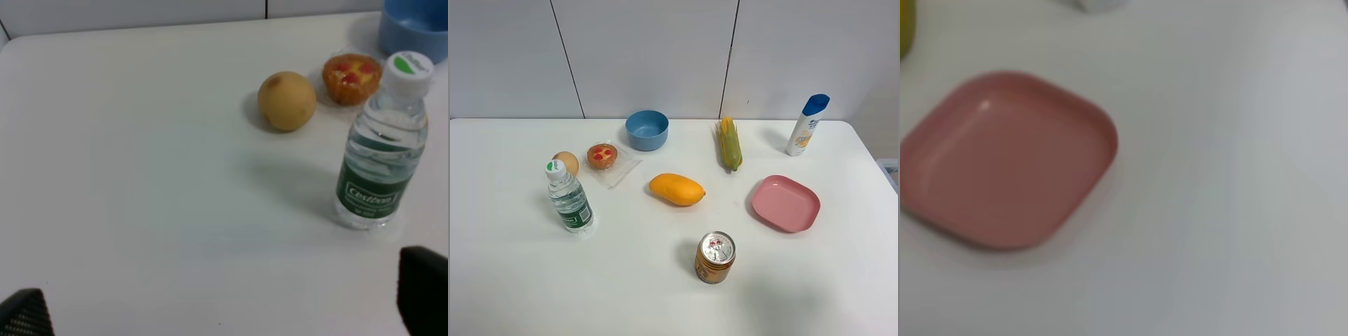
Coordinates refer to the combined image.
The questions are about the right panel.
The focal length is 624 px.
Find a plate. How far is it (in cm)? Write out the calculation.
Pixel: (1004, 173)
Edge pixels: (943, 230), (1061, 88)
Size in the image = √((1061 − 943)² + (230 − 88)²) = 185 px
True size ≈ 13.3 cm
Depth = focal length × true size ÷ size in the image = 624 × 13.3 ÷ 185 = 44.9 cm
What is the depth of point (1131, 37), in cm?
52.4
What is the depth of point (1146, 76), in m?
0.498
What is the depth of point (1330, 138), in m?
0.461
